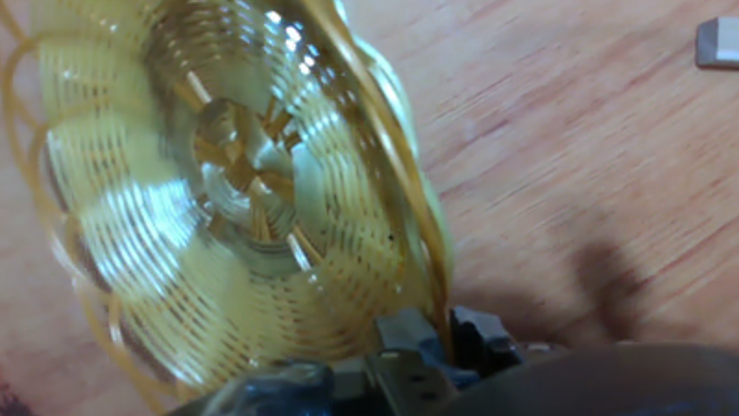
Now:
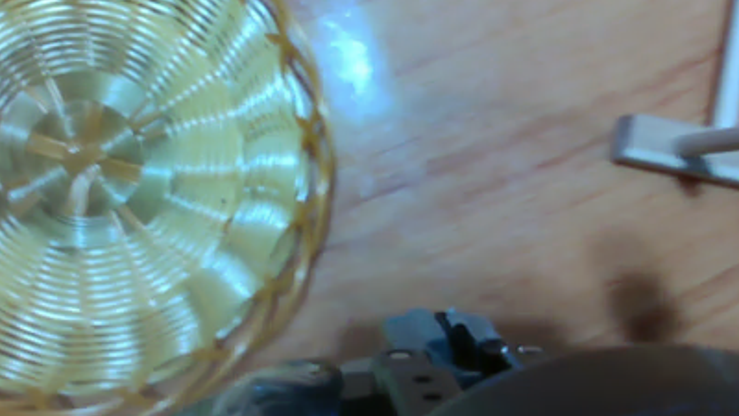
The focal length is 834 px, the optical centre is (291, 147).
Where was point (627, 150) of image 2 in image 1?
[715, 53]
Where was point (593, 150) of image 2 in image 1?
[680, 59]
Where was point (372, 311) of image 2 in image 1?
[493, 248]
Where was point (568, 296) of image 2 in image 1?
[677, 202]
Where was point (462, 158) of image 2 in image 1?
[556, 87]
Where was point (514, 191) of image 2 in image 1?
[610, 110]
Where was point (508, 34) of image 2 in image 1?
out of view
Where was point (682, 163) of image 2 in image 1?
out of view
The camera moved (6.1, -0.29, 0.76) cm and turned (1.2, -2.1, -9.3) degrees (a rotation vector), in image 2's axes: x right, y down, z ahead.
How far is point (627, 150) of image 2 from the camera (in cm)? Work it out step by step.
Match in image 1: (715, 53)
Lens distortion: small
With the camera's turn undone = (715, 53) rotated by (-1.2, 2.1, 9.3) degrees = (762, 142)
Disparity in x = 762 - 627 = 135 px
Pixels from centre = 762 - 291 = 471 px
Depth = (focal length * move right - pixels from centre * move ahead) / disparity = (834 * 6.1 - 471 * 0.76) / 135 = (5087.4 - 357.96) / 135 = 4729.44 / 135 = 35.0 cm
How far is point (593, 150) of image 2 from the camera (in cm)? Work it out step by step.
Match in image 1: (680, 59)
Lens distortion: small
With the camera's turn undone = (680, 59) rotated by (-1.2, 2.1, 9.3) degrees = (725, 143)
Disparity in x = 725 - 593 = 132 px
Pixels from centre = 725 - 291 = 434 px
Depth = (focal length * move right - pixels from centre * move ahead) / disparity = (834 * 6.1 - 434 * 0.76) / 132 = (5087.4 - 329.84) / 132 = 4757.56 / 132 = 36.0 cm
